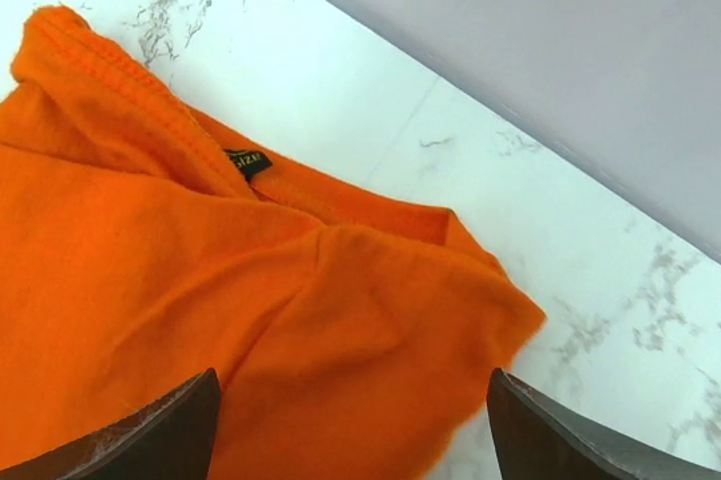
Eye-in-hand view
Input: please estimate depth for the orange fabric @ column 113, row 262
I need it in centimeters. Round it.
Output: 15 centimetres
Input: Is the orange fabric to the gripper's left or to its right?
Output: Left
